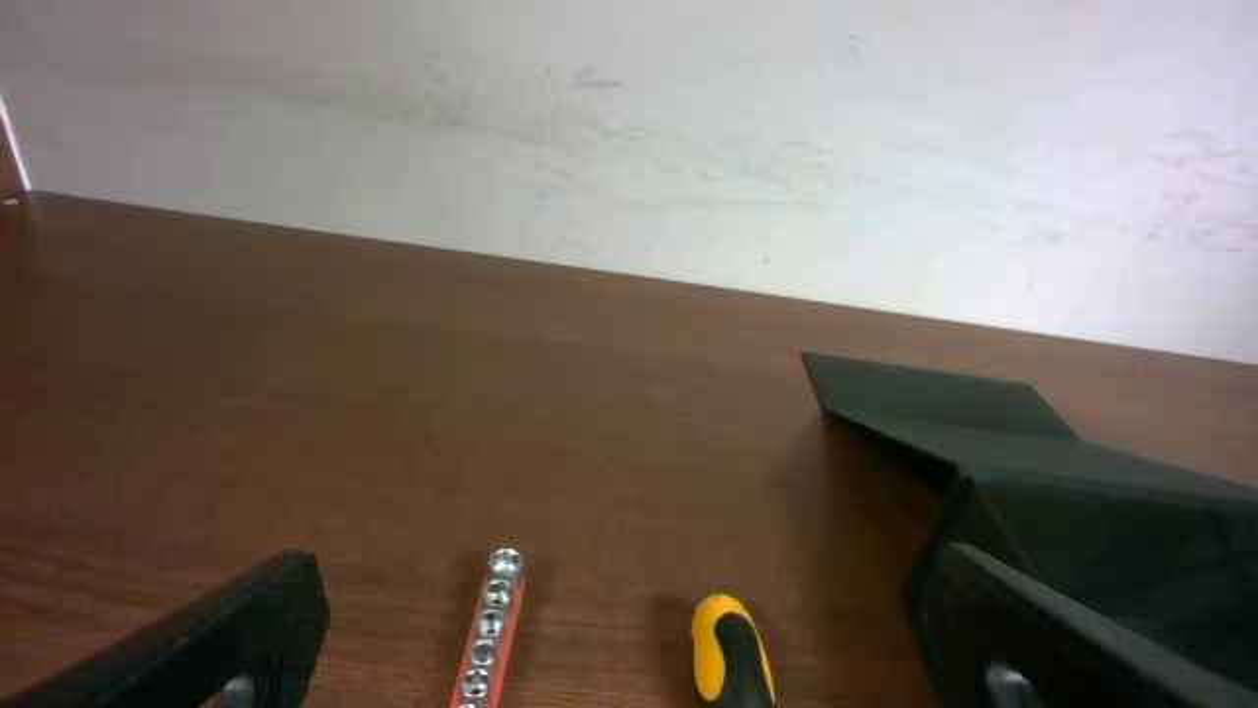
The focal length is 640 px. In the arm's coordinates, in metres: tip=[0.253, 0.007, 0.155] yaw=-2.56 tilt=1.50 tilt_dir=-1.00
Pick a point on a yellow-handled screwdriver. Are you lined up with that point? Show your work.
Yellow-handled screwdriver: pixel (732, 659)
Spot straight below the gripper: below the image
Gap right in the image ~ 0.060 m
Gap up in the image ~ 0.086 m
Image right, in the arm's axes = (cos(yaw), sin(yaw)) = (cos(-2.56), sin(-2.56)) = (-0.836, -0.549)
Image up, in the arm's axes = (-sin(yaw), cos(yaw)) = (0.549, -0.836)
Move = gap right * image right + gap up * image up = 0.060 * (-0.836, -0.549) + 0.086 * (0.549, -0.836) = (-0.003, -0.105) m
New position = tip + move = (0.253, 0.007) + (-0.003, -0.105) = (0.250, -0.098) m
Distance to move = sqrt((-0.003)**2 + (-0.105)**2) = 0.105 m
Lined up (within 0.02 m)? 0.105 >= 0.02, so no
